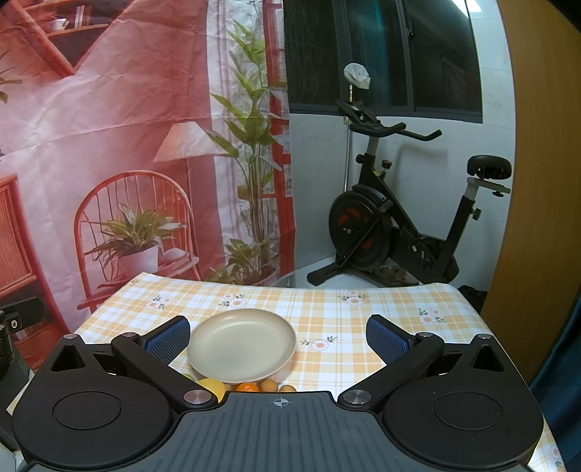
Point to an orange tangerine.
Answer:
(247, 387)

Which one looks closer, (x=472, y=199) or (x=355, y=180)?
(x=472, y=199)

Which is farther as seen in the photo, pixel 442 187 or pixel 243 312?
pixel 442 187

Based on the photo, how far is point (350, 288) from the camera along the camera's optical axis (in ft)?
5.064

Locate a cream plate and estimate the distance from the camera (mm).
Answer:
(242,345), 475 mm

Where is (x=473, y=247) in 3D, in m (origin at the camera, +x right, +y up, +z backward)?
(1.031, 0.035, -1.162)

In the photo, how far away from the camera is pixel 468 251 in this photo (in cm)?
119.3

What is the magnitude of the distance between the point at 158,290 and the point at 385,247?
1.141m

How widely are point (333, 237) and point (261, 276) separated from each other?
2.245 feet

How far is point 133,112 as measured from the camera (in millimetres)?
630

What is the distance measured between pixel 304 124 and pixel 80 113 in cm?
125.6

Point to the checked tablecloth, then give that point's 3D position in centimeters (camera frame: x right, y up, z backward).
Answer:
[327, 309], at (10.6, -12.0, -57.2)

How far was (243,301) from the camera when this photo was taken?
24.48 inches

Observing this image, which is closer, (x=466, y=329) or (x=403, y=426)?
(x=403, y=426)

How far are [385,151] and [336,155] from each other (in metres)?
0.326

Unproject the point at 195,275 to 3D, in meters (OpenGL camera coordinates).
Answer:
(-0.302, -0.081, -0.964)

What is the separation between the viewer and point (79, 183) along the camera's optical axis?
22.93 inches

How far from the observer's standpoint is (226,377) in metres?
0.403

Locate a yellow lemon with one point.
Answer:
(212,387)

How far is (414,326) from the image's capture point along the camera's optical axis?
48.4 cm

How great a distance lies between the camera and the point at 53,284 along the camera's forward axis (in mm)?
584
